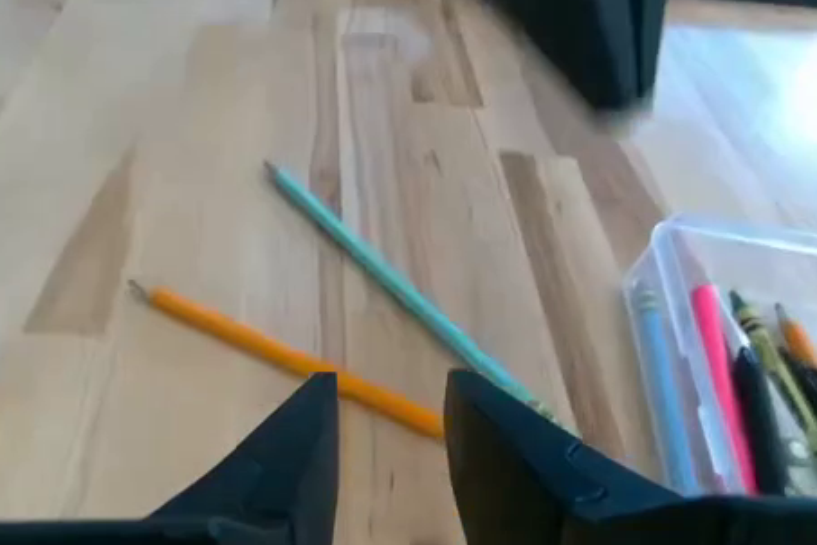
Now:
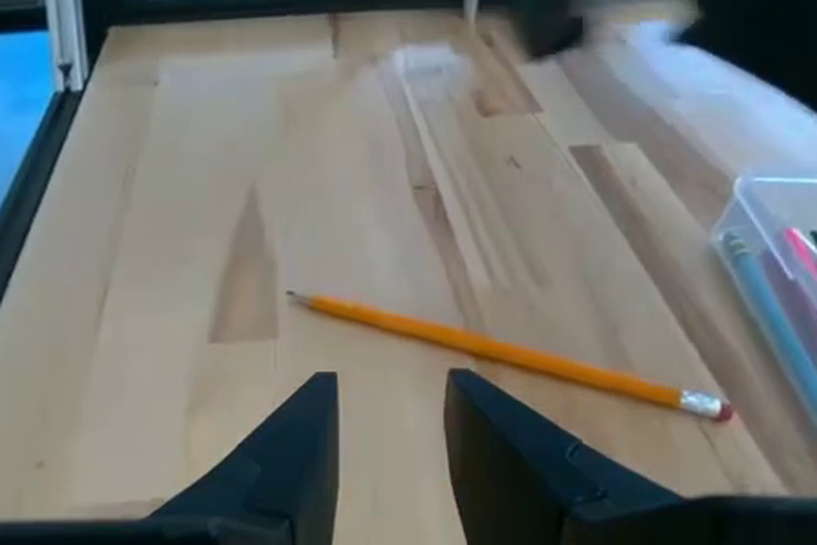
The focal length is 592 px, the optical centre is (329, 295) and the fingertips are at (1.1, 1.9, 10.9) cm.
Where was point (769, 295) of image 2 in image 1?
[664, 358]
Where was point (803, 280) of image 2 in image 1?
[702, 351]
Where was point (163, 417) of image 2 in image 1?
out of view
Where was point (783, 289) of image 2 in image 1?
[678, 357]
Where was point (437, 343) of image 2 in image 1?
[285, 365]
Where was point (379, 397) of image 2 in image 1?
[203, 415]
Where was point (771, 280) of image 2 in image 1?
[669, 343]
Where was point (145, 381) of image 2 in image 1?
out of view
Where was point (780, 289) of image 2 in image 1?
[675, 355]
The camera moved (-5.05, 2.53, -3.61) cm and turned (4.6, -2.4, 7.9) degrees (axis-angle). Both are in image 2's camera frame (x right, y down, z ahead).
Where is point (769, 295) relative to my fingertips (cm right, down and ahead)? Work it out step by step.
Match in image 1: (664, 358)
Lens distortion: small
With the camera's turn undone = (664, 358) rotated by (-4.6, 2.4, -7.9) degrees = (710, 358)
Parallax in y = 358 − 295 = 63 px
Pixels from centre = 358 − 295 = 63 px
Depth = (focal length × move down − pixels from centre × move ahead) ÷ parallax = (592 × 2.53 − 63 × (-3.61)) ÷ 63 = (1497.76 − (-227.43)) ÷ 63 = 1725.19 ÷ 63 = 27.4 cm
Right of the camera ≈ 20.6 cm
Down from the camera ≈ 0.0 cm
From the fingertips = (right, down, depth) − fingertips = (20.6, 0.0, 27.4) − (1.1, 1.9, 10.9) = (19.5, -1.9, 16.5) cm
Between the fingers? no
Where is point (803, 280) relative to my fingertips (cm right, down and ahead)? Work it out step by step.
Match in image 1: (702, 351)
Lens distortion: small
With the camera's turn undone = (702, 351) rotated by (-4.6, 2.4, -7.9) degrees = (748, 346)
Parallax in y = 346 − 280 = 66 px
Pixels from centre = 346 − 295 = 51 px
Depth = (focal length × move down − pixels from centre × move ahead) ÷ parallax = (592 × 2.53 − 51 × (-3.61)) ÷ 66 = (1497.76 − (-184.11)) ÷ 66 = 1681.87 ÷ 66 = 25.5 cm
Right of the camera ≈ 20.7 cm
Down from the camera ≈ -0.7 cm
From the fingertips = (right, down, depth) − fingertips = (20.7, -0.7, 25.5) − (1.1, 1.9, 10.9) = (19.6, -2.6, 14.6) cm
Between the fingers? no
